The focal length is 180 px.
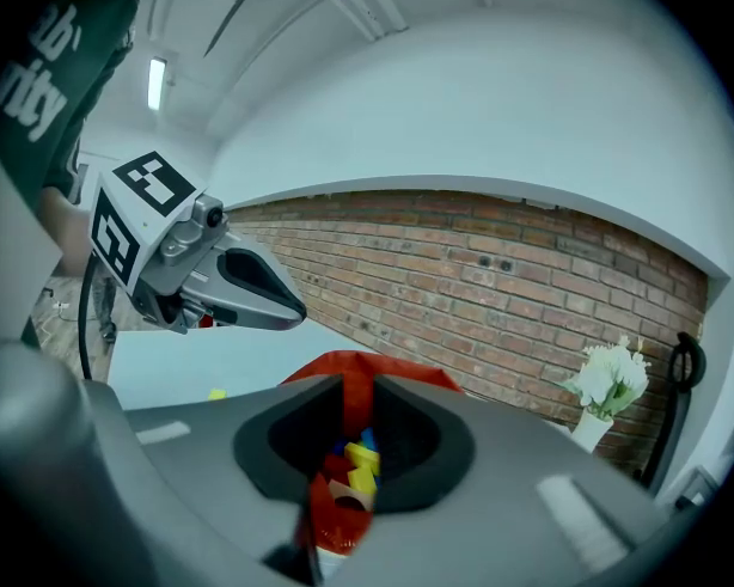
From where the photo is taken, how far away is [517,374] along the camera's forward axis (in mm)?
482

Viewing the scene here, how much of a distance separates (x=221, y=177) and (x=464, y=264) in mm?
3121

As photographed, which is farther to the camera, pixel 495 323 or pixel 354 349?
pixel 354 349

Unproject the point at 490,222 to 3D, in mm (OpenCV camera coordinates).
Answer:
(427, -239, 535)

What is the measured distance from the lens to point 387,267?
73.2cm

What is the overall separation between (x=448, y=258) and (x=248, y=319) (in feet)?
2.083

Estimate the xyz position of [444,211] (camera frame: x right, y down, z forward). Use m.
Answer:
(0.290, -0.307, 0.617)

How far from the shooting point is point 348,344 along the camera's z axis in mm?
755

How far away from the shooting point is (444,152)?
1.576 feet

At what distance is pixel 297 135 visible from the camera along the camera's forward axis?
35.73 inches

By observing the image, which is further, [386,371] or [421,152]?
[421,152]

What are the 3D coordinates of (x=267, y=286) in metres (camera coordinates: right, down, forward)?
(-0.095, -0.007, 0.159)

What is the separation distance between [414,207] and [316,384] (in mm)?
736

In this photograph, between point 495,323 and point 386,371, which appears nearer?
point 386,371

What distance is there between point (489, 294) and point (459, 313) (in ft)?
0.390

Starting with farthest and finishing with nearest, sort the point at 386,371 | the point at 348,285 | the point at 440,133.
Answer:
1. the point at 348,285
2. the point at 440,133
3. the point at 386,371

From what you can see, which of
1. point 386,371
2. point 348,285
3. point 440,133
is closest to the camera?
point 386,371

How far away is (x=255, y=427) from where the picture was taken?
0.052 m

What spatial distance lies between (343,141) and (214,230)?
2.874ft

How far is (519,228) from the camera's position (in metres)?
0.487

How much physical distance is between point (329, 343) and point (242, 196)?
1.548 meters

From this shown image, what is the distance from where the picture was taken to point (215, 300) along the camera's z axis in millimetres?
111

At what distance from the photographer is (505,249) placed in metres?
0.516
